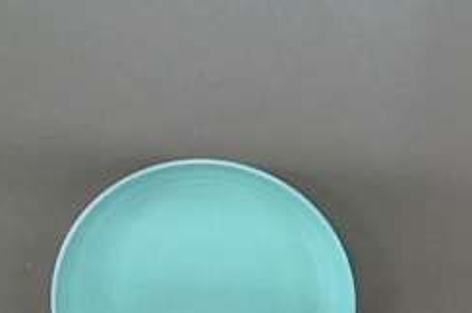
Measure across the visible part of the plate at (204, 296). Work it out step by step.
Physical size ≈ 19.8 cm
Edge pixels: (51, 302), (354, 302)
Size in the image = 354 - 51 = 303 px
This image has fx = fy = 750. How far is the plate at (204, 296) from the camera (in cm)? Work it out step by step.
Depth = focal length · physical size / size in the image = 750 · 19.8 / 303 = 49.0 cm
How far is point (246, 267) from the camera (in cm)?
50.4
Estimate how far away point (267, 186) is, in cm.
47.7
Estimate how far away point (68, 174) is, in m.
0.49
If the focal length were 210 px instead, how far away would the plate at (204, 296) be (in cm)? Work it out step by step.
Depth = focal length · physical size / size in the image = 210 · 19.8 / 303 = 13.7 cm
